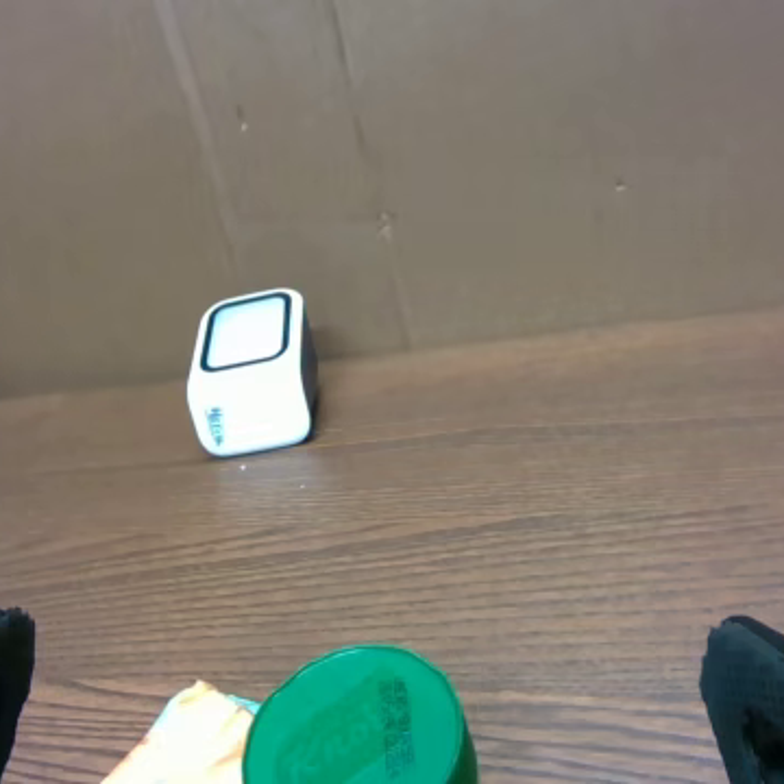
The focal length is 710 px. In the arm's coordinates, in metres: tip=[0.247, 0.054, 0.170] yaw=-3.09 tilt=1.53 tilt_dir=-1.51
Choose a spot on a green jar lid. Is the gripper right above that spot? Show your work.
Green jar lid: pixel (360, 721)
Going straight down, the gripper lands: below the picture
Gap right in the picture ≈ -0.026 m
Gap up in the picture ≈ 0.069 m
Picture right, in the arm's axes = (cos(yaw), sin(yaw)) = (cos(-3.09), sin(-3.09)) = (-0.999, -0.052)
Picture up, in the arm's axes = (-sin(yaw), cos(yaw)) = (0.052, -0.999)
Move = gap right × picture right + gap up × picture up = -0.026 × (-0.999, -0.052) + 0.069 × (0.052, -0.999) = (0.030, -0.068) m
Target = tip + move = (0.247, 0.054) + (0.030, -0.068) = (0.277, -0.014) m
Distance to move = √(0.030² + (-0.068)²) = 0.074 m
Lined up (within 0.02 m)? 0.074 ≥ 0.02, so no
